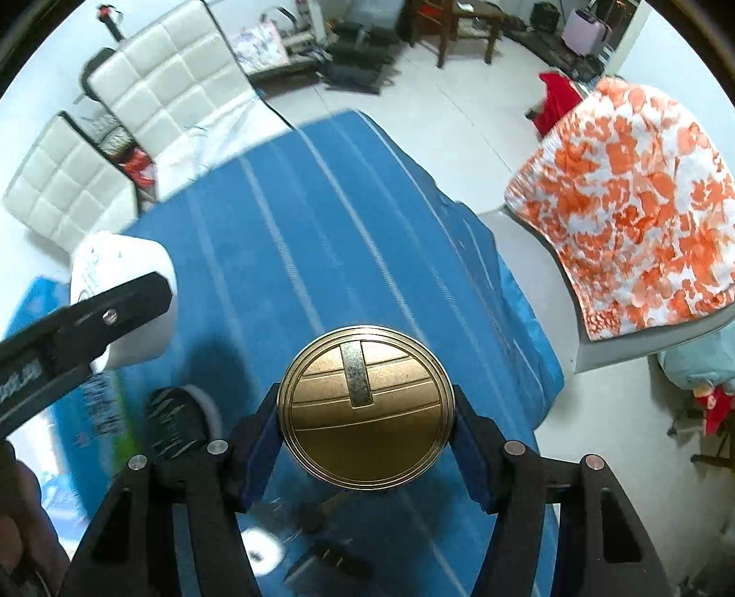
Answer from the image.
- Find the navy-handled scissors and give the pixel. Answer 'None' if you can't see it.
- None
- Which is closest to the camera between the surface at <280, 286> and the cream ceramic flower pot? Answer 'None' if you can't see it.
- None
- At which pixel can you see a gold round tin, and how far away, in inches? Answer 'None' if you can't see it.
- <365, 409>, 4 inches
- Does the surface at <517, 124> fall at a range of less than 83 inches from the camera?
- Yep.
